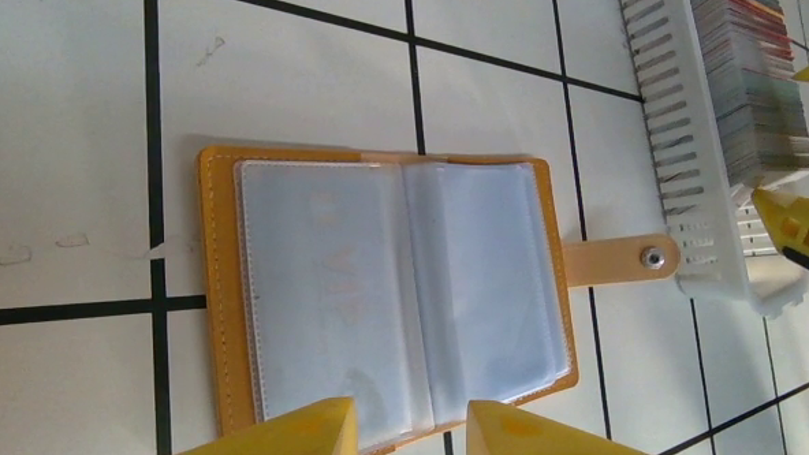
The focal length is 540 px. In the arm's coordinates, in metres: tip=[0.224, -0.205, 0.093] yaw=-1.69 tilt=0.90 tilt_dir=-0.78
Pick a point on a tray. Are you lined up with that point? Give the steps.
Tray: pixel (664, 101)
Spot straight below the gripper: (241, 391)
Error right in the image ≈ 0.230 m
Error up in the image ≈ 0.146 m
Image right, in the arm's axes = (cos(yaw), sin(yaw)) = (cos(-1.69), sin(-1.69)) = (-0.119, -0.993)
Image up, in the arm's axes = (-sin(yaw), cos(yaw)) = (0.993, -0.119)
Move = error right × image right + error up × image up = 0.230 × (-0.119, -0.993) + 0.146 × (0.993, -0.119) = (0.118, -0.246) m
Goal = tip + move = (0.224, -0.205) + (0.118, -0.246) = (0.342, -0.451) m
Distance to move = √(0.118² + (-0.246)²) = 0.273 m
Lined up (within 0.02 m)? 0.273 ≥ 0.02, so no
